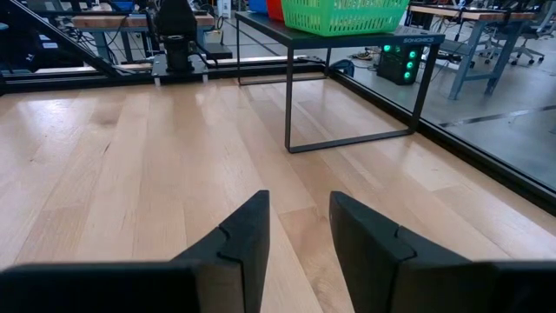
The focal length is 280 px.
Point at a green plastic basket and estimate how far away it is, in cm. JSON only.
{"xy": [327, 17], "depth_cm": 32.1}
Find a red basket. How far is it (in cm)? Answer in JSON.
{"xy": [273, 12], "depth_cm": 47.0}
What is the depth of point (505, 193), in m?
0.34
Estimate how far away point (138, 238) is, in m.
0.27
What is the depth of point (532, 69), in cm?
409.5
